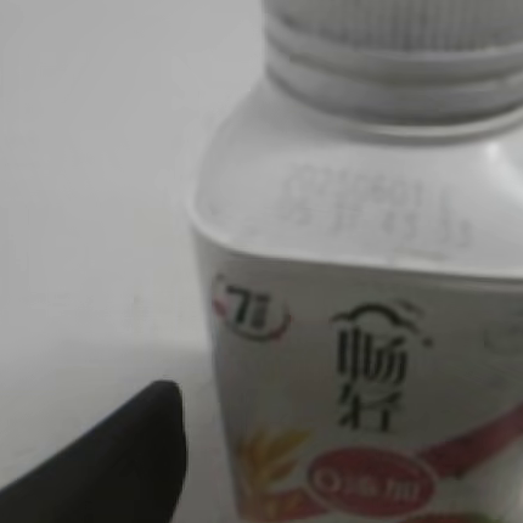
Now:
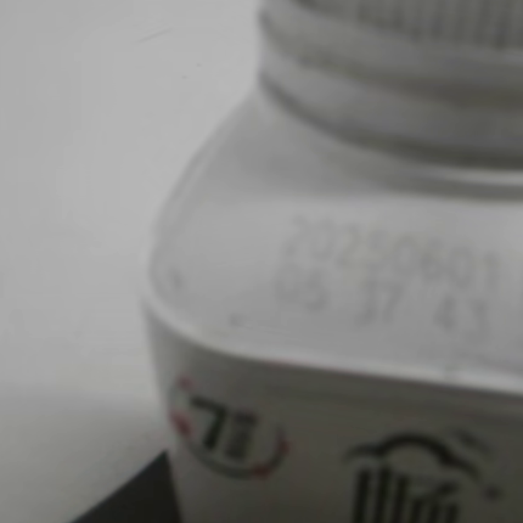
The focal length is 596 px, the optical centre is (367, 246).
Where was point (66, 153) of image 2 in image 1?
out of view
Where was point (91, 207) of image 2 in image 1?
out of view
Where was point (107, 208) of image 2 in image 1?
out of view
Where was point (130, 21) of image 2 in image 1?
out of view
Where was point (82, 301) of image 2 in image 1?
out of view
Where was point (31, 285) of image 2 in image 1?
out of view
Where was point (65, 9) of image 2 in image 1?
out of view
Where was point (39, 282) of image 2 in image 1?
out of view
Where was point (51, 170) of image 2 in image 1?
out of view
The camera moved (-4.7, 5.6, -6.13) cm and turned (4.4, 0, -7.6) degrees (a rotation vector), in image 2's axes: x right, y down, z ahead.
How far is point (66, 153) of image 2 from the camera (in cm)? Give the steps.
Match in image 1: out of view, so can't triangulate
Depth ≈ 23.1 cm
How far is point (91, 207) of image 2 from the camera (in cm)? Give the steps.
Match in image 1: out of view, so can't triangulate
Depth ≈ 20.4 cm
